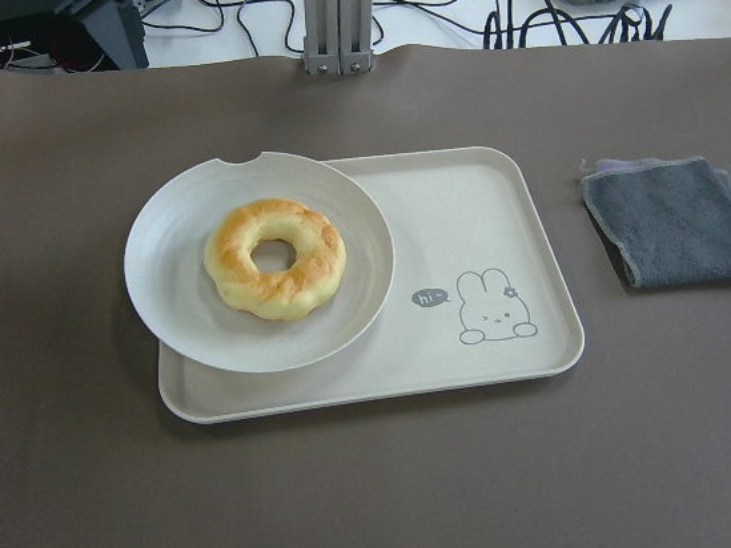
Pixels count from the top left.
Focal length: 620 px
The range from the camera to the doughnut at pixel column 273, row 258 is 486 millimeters.
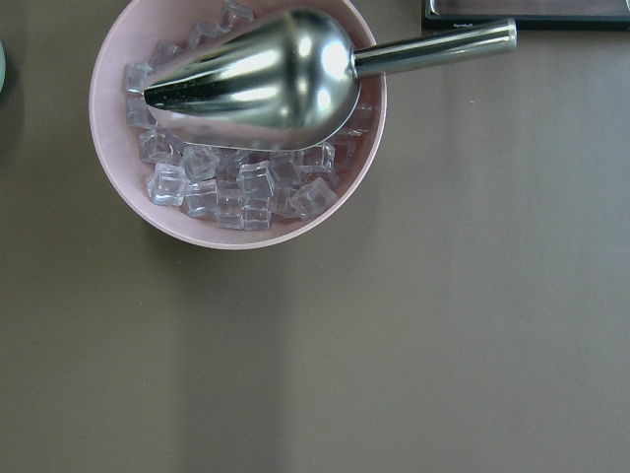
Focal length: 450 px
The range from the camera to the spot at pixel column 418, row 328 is 390 millimeters.
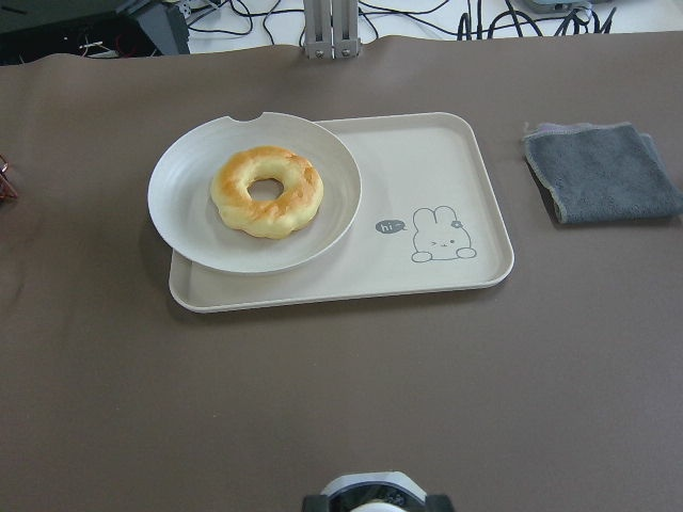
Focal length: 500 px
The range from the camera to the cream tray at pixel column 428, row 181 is 508 millimeters.
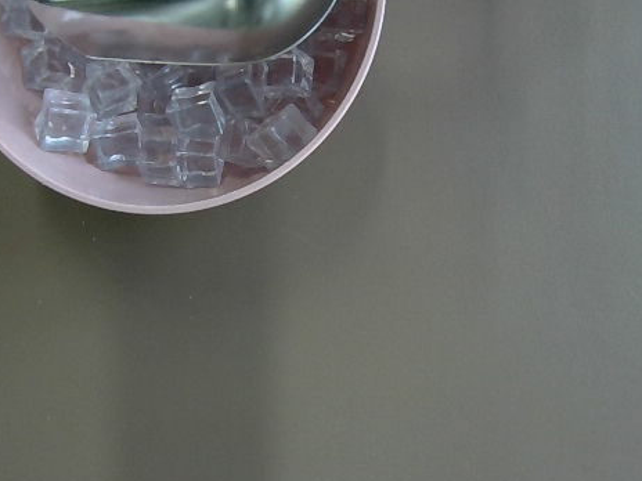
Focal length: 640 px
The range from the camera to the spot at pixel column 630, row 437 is 368 millimeters.
